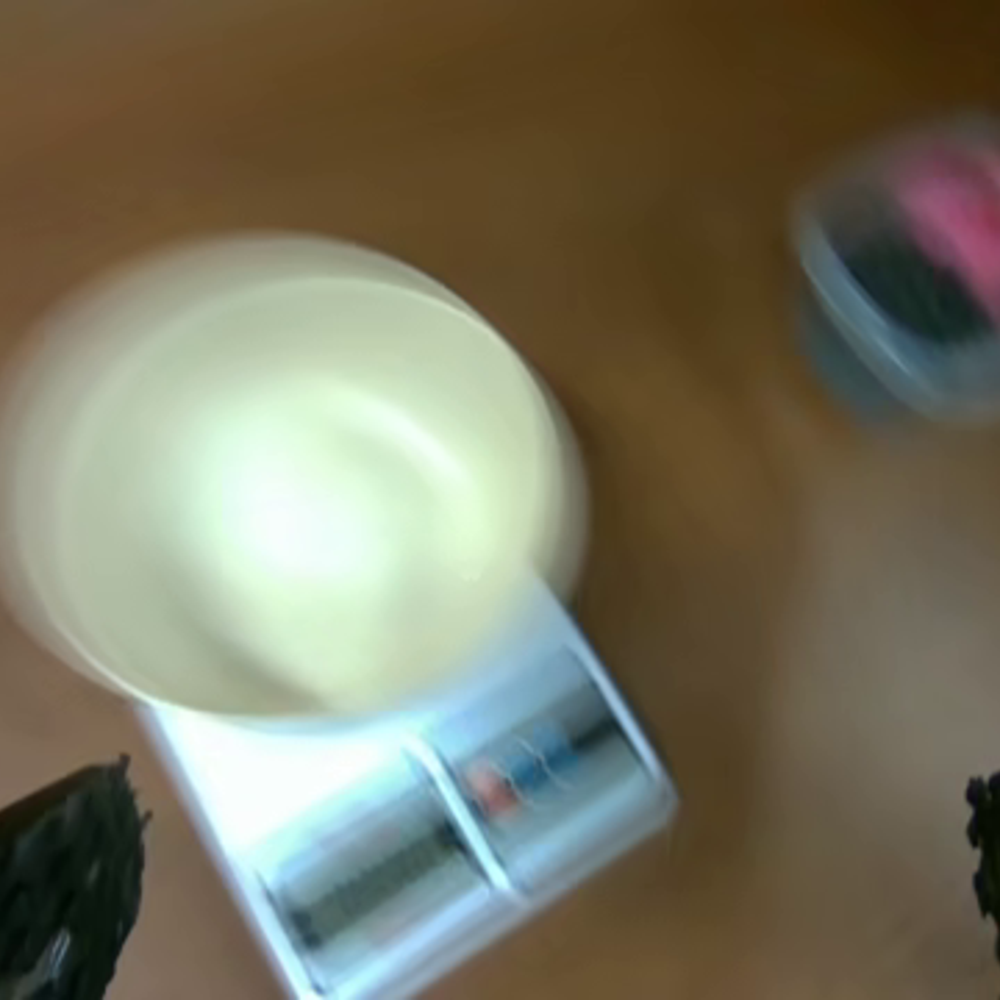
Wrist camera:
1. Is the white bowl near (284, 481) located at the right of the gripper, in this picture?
no
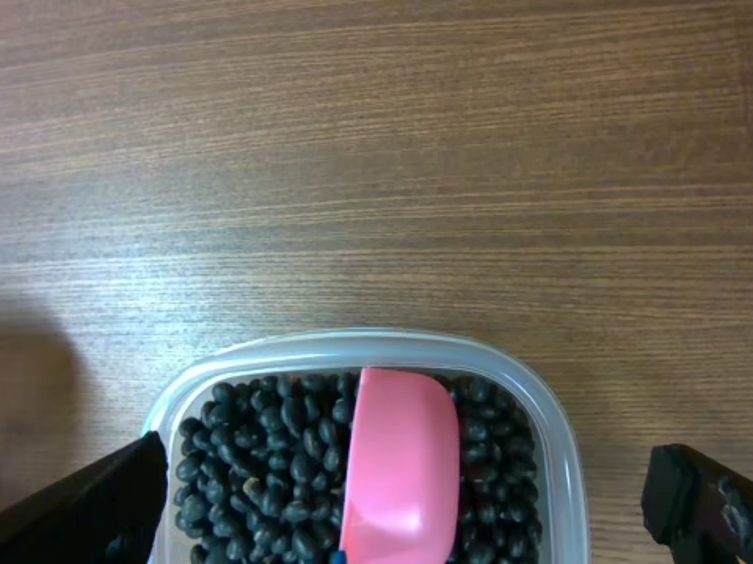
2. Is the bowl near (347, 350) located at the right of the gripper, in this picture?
no
